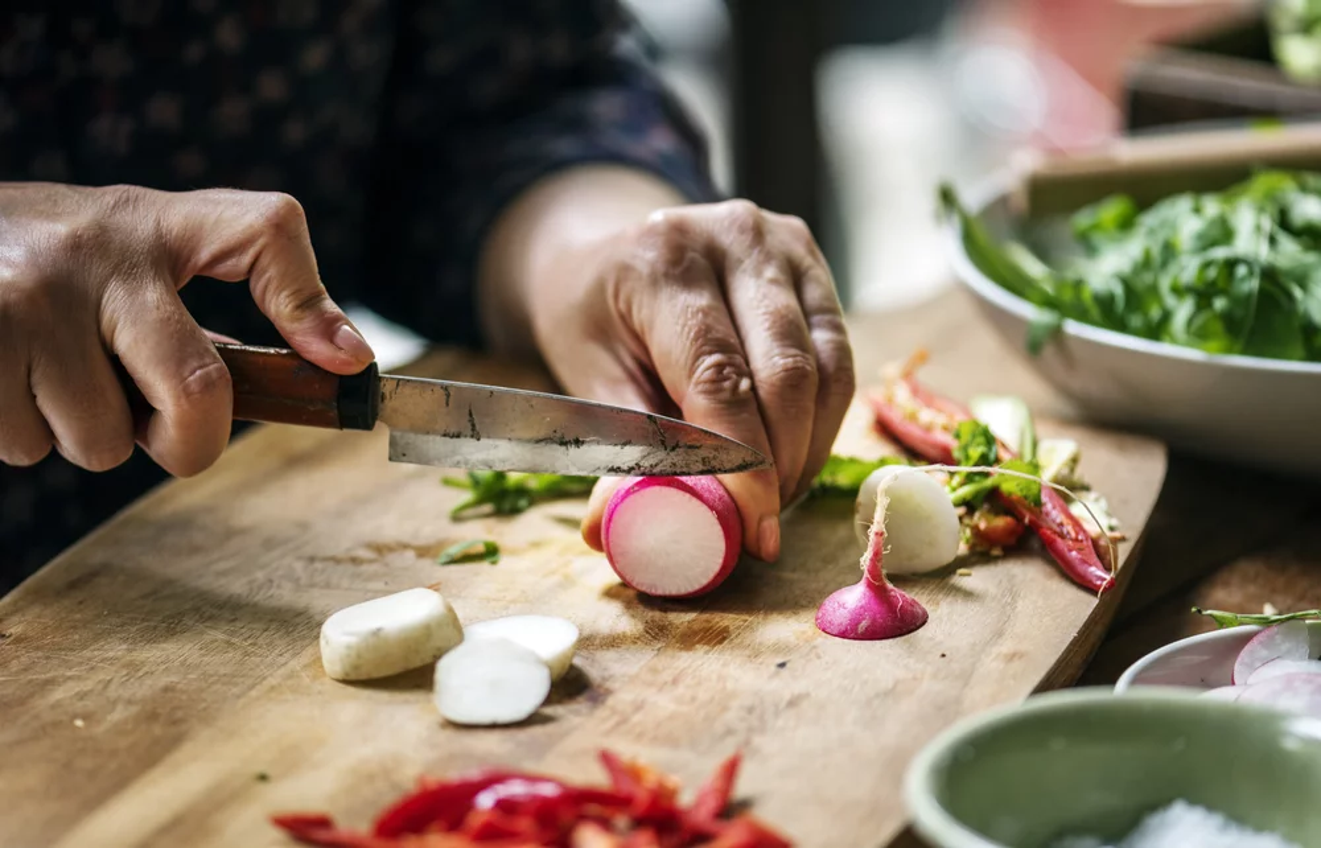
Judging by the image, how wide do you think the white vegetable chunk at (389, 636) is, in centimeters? It's about 2.0 centimeters across.
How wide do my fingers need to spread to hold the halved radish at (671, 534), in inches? Somewhere near 1.6 inches.
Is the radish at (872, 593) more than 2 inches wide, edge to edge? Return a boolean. false
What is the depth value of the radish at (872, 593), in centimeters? The radish at (872, 593) sits about 53.9 centimeters away.
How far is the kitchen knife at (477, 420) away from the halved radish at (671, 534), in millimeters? Best guess: 64 millimeters.
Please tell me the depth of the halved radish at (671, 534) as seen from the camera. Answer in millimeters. I'd estimate 558 millimeters.
